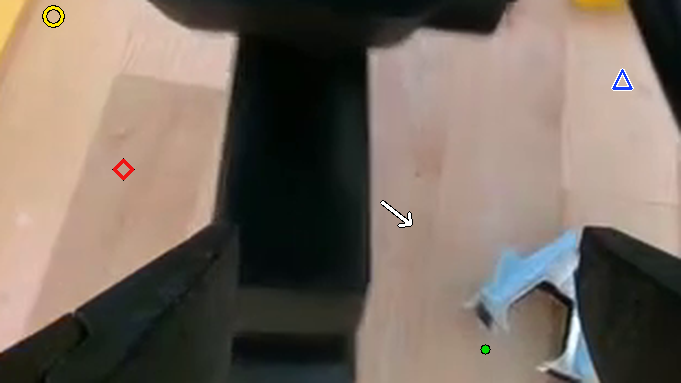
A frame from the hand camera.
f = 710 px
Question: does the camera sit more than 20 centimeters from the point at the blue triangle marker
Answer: yes

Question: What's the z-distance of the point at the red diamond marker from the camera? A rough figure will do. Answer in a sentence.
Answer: It's 28 centimeters away.

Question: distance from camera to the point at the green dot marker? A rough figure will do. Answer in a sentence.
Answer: Its depth is about 26 centimeters.

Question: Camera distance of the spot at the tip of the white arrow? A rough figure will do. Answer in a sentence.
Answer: I'd say 28 centimeters.

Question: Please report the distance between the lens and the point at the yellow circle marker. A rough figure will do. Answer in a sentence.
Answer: The point at the yellow circle marker sits about 31 centimeters away.

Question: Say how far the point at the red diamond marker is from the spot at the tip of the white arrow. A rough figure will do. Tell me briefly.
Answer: About 12 centimeters apart.

